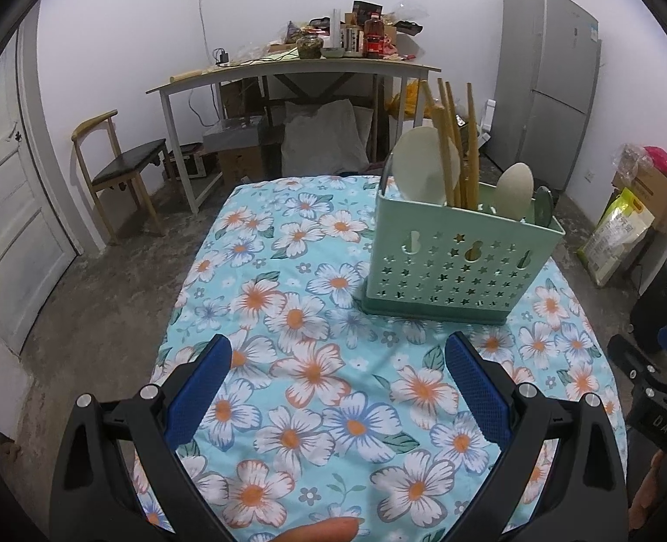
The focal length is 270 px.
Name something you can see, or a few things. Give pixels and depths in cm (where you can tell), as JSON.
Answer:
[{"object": "chair", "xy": [116, 169]}, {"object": "dark green utensil", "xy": [544, 206], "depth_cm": 19.5}, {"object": "green perforated utensil holder", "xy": [459, 265], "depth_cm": 22.6}, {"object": "cluttered desk", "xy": [294, 69], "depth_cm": 75.3}, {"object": "floral tablecloth", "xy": [320, 378], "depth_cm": 23.5}]

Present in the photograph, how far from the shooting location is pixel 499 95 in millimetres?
1492

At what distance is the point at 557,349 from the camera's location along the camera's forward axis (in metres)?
0.235

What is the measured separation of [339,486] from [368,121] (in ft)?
5.276

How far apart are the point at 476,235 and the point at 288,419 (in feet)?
0.733

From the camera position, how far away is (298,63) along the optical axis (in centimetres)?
73.0

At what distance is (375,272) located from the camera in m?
0.252

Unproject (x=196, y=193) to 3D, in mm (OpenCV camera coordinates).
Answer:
(-855, -475, 1456)

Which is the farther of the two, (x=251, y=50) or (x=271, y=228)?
(x=251, y=50)

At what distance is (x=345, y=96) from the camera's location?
5.091ft

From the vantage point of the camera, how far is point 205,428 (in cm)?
18.8

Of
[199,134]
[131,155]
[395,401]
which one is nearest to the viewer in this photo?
[395,401]

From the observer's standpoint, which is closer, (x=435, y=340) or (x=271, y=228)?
(x=435, y=340)

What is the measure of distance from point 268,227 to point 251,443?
0.948 ft

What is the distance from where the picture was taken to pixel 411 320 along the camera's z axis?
0.919ft

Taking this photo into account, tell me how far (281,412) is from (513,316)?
286mm

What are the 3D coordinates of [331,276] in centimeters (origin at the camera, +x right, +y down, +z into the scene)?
(-0.3, 0.6, 31.5)

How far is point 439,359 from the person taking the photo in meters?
0.247
